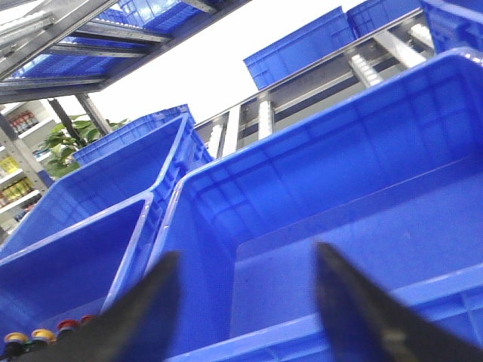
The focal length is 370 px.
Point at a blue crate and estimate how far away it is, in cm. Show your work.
Pixel: (329, 32)
Edge pixels: (251, 75), (347, 22)
Size in the image = √((347 − 251)² + (75 − 22)²) = 110 px
Actual size ≈ 41.7 cm
Depth = focal length × actual size ÷ size in the image = 370 × 41.7 ÷ 110 = 140.3 cm
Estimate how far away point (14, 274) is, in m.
0.712
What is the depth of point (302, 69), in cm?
117.1
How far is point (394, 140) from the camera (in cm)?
52.4
